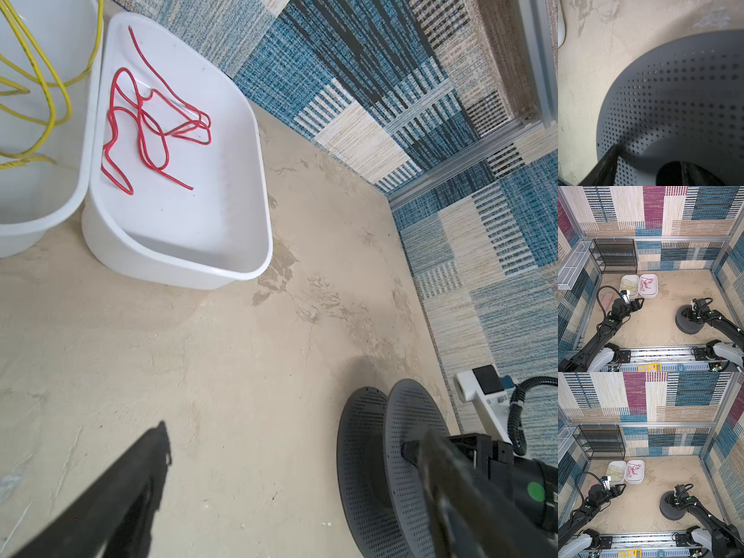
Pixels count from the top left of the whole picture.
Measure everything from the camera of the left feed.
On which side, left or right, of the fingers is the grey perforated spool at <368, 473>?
Right.

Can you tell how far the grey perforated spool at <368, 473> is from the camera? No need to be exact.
39 centimetres.

